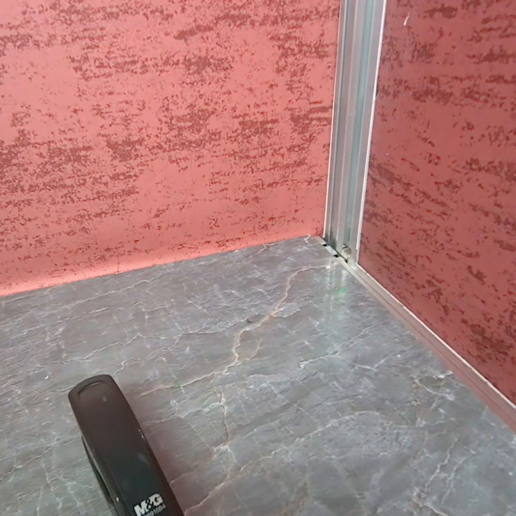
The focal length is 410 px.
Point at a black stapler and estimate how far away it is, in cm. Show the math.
Location: (129, 472)
Edge pixels: (100, 486), (156, 460)
Span in the image = sqrt((156 - 100)**2 + (486 - 460)**2) = 62 px
True span ~ 3.0 cm
Distance = focal length * true span / span in the image = 410 * 3.0 / 62 = 19.8 cm
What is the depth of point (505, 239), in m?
0.314
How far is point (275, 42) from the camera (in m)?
0.415
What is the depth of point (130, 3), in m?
0.366
